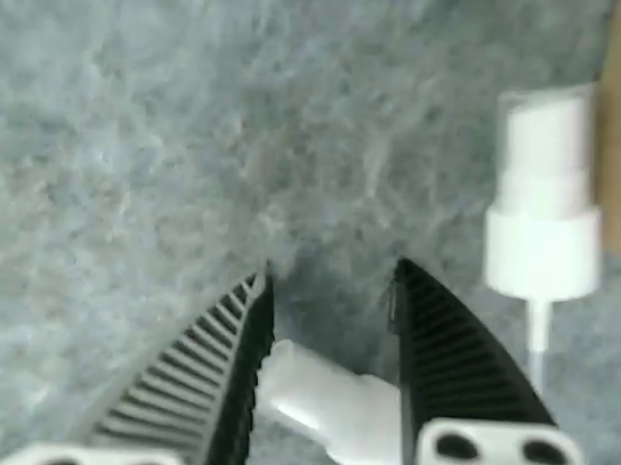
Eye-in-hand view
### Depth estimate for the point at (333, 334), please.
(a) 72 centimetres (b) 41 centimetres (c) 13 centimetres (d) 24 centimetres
c

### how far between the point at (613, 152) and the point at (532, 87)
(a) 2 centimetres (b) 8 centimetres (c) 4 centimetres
a

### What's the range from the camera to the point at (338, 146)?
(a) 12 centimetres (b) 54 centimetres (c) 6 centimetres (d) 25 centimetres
a

